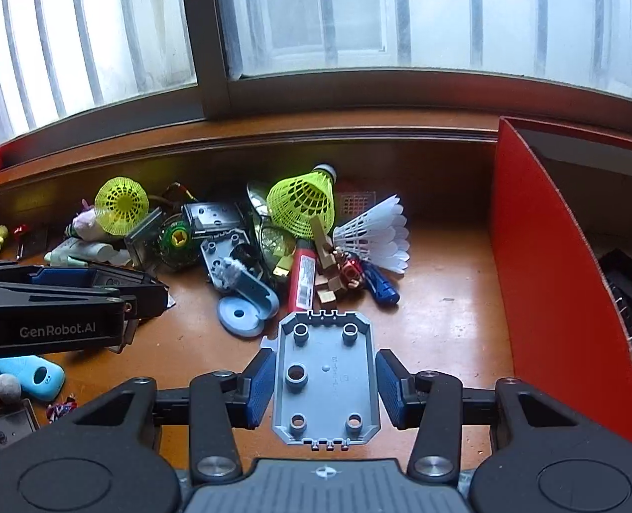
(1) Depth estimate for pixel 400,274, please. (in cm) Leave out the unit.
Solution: 31.4
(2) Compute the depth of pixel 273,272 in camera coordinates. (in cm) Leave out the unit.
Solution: 30.5
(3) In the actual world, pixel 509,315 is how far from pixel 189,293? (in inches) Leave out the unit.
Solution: 10.7
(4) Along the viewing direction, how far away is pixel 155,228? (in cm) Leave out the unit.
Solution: 36.0
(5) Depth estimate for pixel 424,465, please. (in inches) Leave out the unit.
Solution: 2.2
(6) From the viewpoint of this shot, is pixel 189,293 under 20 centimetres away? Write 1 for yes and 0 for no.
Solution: 0
